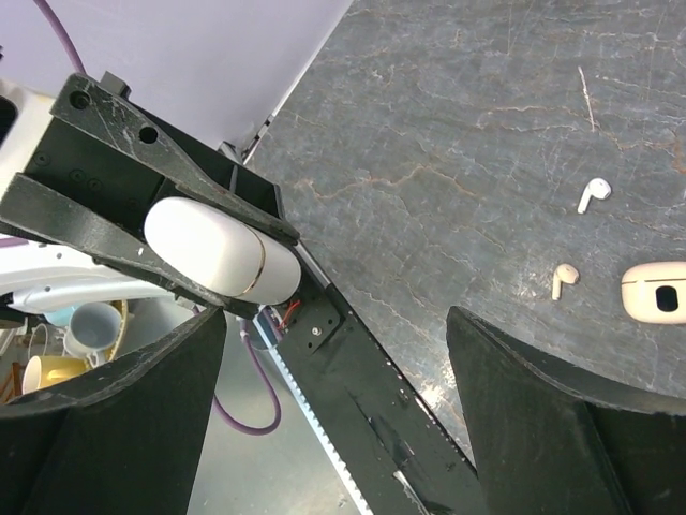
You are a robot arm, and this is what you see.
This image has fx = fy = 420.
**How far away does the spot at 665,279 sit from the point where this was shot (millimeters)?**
300 millimeters

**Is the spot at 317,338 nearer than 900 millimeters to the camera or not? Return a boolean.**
true

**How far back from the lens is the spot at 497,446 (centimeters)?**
10.1 centimeters

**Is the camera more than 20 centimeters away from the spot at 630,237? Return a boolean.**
true

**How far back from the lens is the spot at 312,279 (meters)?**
0.525 meters

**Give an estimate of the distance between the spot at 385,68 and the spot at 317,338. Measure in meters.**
0.351 meters

